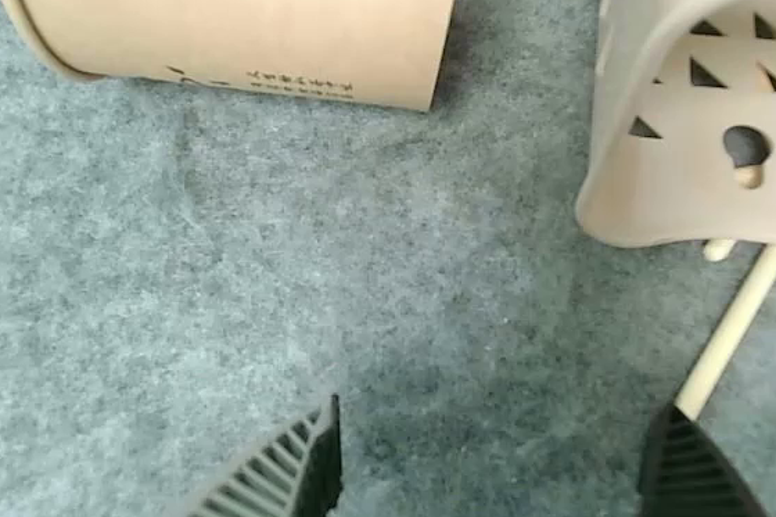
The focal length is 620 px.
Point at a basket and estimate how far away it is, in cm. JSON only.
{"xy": [711, 110], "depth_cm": 14.8}
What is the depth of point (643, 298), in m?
0.143
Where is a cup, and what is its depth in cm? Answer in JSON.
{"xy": [241, 28], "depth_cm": 12.2}
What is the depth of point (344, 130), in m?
0.153
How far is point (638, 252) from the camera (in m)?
0.145
